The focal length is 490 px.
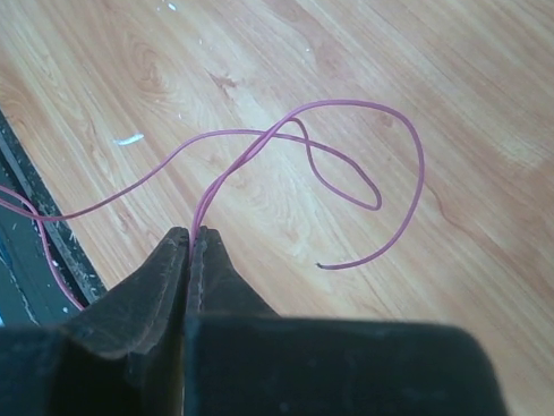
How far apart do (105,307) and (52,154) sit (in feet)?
1.274

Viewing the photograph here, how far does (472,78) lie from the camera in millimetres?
252

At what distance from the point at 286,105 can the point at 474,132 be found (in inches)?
4.19

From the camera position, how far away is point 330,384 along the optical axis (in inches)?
1.28

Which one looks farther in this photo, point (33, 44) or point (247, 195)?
point (33, 44)

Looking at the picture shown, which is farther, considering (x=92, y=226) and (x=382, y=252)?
(x=92, y=226)

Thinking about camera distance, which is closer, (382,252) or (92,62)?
(382,252)

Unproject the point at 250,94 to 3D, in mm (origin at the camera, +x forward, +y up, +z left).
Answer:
(314, 74, 18)

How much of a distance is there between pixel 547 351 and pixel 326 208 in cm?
12.7

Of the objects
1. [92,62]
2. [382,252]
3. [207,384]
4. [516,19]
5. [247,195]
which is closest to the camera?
[207,384]

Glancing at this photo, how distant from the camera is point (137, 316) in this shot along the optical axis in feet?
0.258

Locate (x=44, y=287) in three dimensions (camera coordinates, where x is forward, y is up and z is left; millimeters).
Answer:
(443, -77, 223)

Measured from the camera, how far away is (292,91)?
30.0 centimetres

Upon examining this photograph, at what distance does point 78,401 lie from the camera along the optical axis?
4.4 cm

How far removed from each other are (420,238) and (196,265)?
190 millimetres

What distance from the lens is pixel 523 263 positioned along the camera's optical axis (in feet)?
0.829

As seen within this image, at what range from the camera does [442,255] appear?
27.0 centimetres

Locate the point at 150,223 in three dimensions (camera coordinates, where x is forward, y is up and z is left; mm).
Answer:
(370, -12, 99)

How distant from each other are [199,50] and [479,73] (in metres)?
0.177

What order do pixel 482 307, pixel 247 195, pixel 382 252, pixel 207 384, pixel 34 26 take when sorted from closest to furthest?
pixel 207 384 → pixel 482 307 → pixel 382 252 → pixel 247 195 → pixel 34 26

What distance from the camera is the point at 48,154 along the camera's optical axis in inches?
16.74

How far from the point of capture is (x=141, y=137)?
36.6 cm

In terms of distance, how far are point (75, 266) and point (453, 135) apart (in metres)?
0.331
